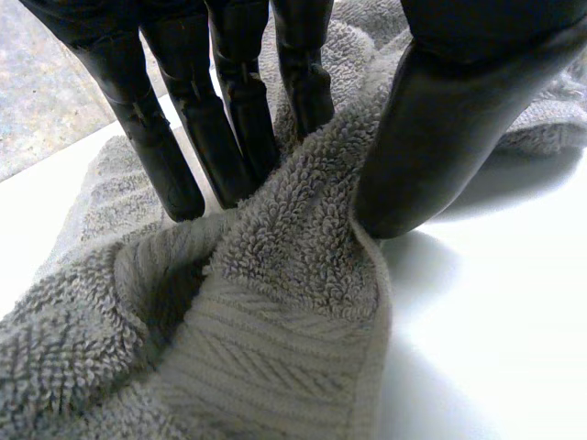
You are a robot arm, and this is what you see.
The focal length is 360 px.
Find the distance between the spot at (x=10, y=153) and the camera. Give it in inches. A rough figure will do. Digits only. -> 21
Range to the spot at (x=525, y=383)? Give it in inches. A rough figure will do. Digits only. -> 6
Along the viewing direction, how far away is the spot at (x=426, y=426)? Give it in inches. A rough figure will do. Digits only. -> 6
